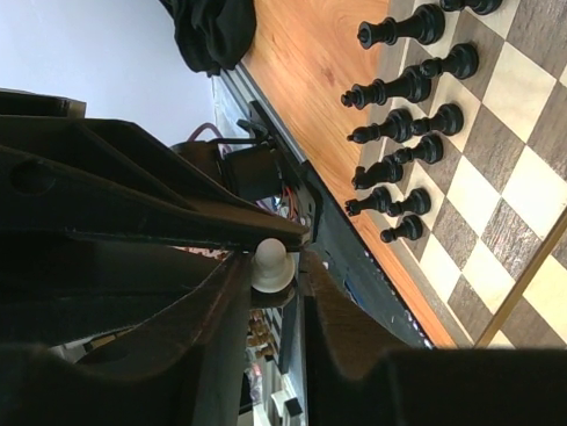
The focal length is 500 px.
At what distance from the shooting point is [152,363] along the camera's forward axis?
6.5cm

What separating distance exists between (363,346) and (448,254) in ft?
0.713

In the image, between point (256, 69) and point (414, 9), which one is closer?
point (414, 9)

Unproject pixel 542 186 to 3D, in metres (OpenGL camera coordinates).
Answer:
(0.105, 0.011, -0.199)

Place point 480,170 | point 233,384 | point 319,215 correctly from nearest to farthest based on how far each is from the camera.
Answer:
point 233,384, point 480,170, point 319,215

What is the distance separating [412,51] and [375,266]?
221 mm

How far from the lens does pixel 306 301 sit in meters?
0.100

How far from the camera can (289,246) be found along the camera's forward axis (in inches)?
5.96

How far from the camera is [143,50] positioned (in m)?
0.748

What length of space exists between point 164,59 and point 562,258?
0.695 meters

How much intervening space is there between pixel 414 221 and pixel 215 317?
0.223 m

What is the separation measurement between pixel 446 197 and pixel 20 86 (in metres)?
0.676

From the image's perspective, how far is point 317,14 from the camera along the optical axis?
0.407 m

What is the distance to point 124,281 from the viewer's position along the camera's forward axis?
5.56 inches

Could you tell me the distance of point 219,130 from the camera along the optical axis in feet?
2.931

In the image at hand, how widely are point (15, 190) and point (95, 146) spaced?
41 millimetres

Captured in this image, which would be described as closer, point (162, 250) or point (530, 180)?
point (162, 250)

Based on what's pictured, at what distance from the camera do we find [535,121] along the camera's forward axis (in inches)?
7.55

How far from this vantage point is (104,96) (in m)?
0.781

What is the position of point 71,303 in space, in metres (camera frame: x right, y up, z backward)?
(-0.055, -0.023, -0.130)

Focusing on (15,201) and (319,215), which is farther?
(319,215)

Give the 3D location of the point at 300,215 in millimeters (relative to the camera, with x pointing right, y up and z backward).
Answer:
(20, -2, -556)

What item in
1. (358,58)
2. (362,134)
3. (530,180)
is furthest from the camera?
(358,58)
